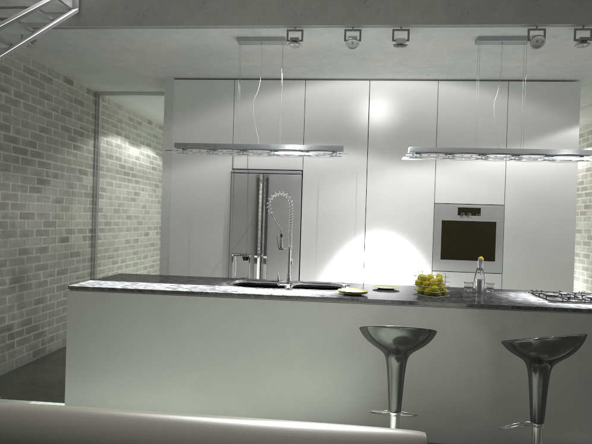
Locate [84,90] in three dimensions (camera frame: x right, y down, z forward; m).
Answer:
(-2.48, -1.55, 6.15)

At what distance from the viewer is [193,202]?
5.65 meters

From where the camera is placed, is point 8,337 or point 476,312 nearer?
point 476,312

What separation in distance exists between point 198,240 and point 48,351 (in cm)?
196

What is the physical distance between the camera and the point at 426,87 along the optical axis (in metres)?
5.42

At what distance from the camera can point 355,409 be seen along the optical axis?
11.8 feet

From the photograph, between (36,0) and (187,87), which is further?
(187,87)

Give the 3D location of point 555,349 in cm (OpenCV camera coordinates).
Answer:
(141, 69, 284)

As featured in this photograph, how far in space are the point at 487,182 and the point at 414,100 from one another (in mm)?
1125

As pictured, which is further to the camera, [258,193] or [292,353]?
[258,193]

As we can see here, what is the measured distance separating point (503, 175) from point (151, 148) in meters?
4.02

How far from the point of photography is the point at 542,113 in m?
5.32

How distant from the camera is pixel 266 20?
4060 mm

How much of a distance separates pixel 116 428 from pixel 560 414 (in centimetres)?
289

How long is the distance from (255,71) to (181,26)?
4.31ft

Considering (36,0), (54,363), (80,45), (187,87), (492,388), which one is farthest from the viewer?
(187,87)

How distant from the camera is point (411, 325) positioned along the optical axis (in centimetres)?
357

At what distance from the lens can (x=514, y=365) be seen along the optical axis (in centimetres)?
351

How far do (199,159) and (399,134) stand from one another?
7.02 feet

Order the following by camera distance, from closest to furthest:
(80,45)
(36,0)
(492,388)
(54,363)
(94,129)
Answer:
(492,388)
(36,0)
(80,45)
(54,363)
(94,129)

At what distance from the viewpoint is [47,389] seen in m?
4.45

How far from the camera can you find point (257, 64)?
16.7 feet

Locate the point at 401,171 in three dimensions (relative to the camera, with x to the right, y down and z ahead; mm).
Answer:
(1098, -521, 5444)
